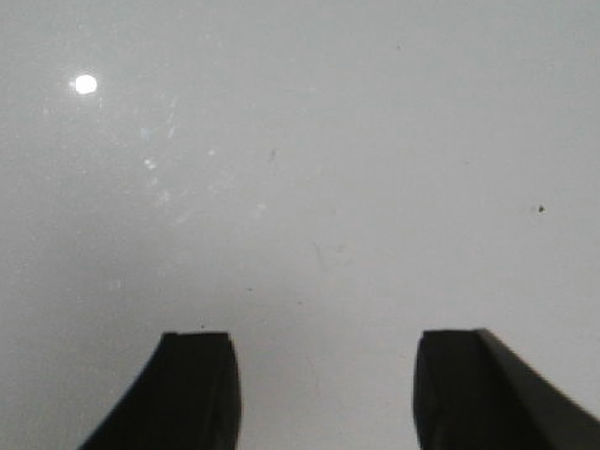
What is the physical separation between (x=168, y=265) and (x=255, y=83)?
0.113m

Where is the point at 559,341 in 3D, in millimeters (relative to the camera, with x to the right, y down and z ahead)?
(132, 59, 313)

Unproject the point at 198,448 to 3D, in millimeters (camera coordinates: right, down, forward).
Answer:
(-13, 29, 80)

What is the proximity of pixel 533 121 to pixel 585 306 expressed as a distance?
0.110 meters

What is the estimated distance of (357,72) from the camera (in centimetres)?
35.2

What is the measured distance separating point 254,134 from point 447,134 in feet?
0.360

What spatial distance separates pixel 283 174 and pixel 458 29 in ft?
0.492

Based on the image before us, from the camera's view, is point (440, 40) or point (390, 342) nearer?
point (390, 342)

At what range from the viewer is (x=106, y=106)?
32.3 cm

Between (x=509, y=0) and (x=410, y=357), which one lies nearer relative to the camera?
(x=410, y=357)

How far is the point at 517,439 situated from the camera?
80mm

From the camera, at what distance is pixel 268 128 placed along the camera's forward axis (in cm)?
33.2

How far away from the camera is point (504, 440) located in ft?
0.270

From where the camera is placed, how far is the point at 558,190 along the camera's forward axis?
0.344 meters

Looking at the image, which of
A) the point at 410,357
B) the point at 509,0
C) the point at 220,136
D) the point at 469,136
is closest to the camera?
the point at 410,357

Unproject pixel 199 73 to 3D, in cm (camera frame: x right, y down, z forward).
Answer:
(-5.5, -8.3, 33.7)

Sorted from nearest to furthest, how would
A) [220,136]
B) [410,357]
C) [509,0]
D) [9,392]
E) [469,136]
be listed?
[9,392], [410,357], [220,136], [469,136], [509,0]

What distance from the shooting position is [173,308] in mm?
292

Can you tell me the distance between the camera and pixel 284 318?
29.8cm

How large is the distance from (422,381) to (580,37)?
0.354 m

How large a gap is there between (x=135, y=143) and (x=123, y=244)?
0.055 meters

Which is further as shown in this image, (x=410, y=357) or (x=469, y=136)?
(x=469, y=136)

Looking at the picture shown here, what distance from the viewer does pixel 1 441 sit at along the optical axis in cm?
26.4
